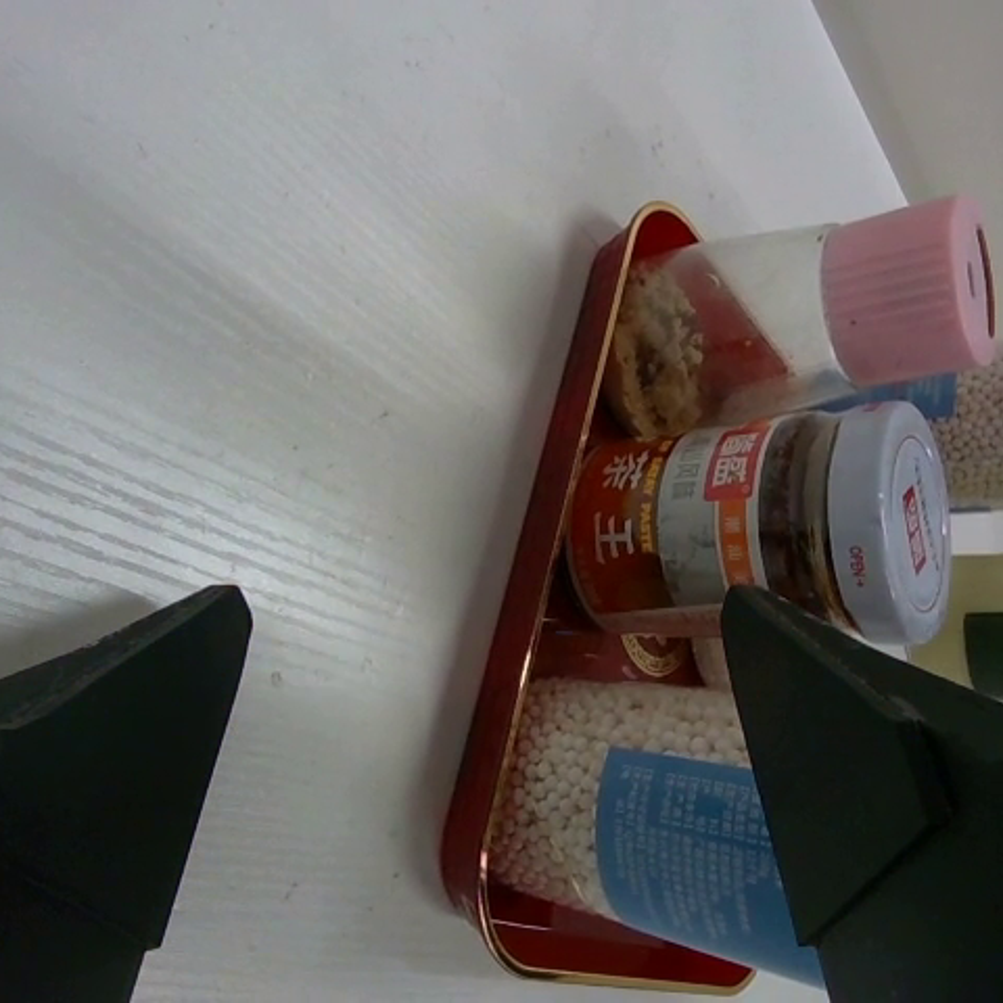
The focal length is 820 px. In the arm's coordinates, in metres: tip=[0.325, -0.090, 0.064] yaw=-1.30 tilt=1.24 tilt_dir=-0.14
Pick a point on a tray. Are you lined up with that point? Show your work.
Tray: pixel (538, 939)
Spot straight below the gripper: (305, 612)
Error right in the picture ≈ 0.070 m
Error up in the picture ≈ -0.084 m
Picture right, in the arm's axes = (cos(yaw), sin(yaw)) = (cos(-1.30), sin(-1.30)) = (0.267, -0.964)
Picture up, in the arm's axes = (-sin(yaw), cos(yaw)) = (0.964, 0.267)
Move = error right * picture right + error up * picture up = 0.070 * (0.267, -0.964) + (-0.084) * (0.964, 0.267) = (-0.062, -0.090) m
New position = tip + move = (0.325, -0.090) + (-0.062, -0.090) = (0.263, -0.180) m
Distance to move = sqrt((-0.062)^2 + (-0.090)^2) = 0.109 m
Lined up (within 0.02 m)? 0.109 >= 0.02, so no
